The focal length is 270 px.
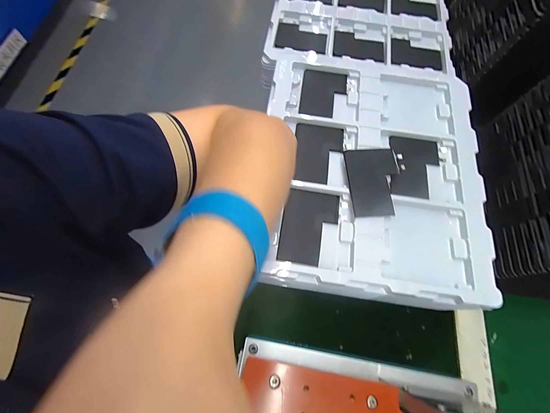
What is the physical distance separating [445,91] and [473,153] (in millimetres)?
110

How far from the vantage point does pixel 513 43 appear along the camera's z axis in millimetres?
353

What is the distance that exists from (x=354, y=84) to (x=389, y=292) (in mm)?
294

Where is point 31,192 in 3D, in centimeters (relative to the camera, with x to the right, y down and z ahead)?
(-14.5, -0.9, 15.8)

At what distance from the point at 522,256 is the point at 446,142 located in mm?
161

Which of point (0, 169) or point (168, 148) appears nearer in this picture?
point (0, 169)

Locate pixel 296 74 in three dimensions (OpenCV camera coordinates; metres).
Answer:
(0.031, -0.192, 0.387)

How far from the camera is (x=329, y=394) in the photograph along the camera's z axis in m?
0.232

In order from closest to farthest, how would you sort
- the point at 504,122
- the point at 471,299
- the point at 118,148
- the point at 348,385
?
1. the point at 118,148
2. the point at 348,385
3. the point at 471,299
4. the point at 504,122

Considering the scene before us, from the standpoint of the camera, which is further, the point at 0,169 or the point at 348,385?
the point at 348,385

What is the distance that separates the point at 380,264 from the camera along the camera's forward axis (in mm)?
291

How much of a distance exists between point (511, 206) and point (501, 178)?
0.038 metres

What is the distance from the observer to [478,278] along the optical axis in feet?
0.947

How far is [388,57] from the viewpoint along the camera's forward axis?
1.493 feet

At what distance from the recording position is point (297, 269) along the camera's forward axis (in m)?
0.287

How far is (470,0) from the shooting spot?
450 millimetres

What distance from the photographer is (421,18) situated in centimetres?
48.8

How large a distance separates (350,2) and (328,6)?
2.04 inches

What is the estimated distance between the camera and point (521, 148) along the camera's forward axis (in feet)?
1.053

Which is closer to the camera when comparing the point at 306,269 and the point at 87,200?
the point at 87,200

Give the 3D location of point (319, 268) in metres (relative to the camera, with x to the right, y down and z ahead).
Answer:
(0.048, 0.067, 0.288)

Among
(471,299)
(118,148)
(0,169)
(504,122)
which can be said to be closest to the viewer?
(0,169)

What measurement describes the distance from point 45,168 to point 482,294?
396mm
